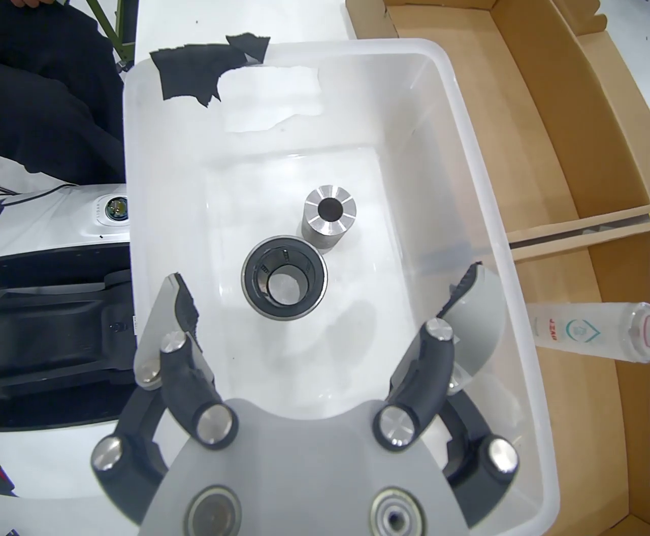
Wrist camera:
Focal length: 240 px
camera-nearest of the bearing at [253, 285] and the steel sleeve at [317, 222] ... The bearing
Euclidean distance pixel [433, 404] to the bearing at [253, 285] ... 10.7 cm
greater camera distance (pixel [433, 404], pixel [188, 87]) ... Pixel [188, 87]
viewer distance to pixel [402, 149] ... 20.1 cm
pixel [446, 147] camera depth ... 15.2 cm
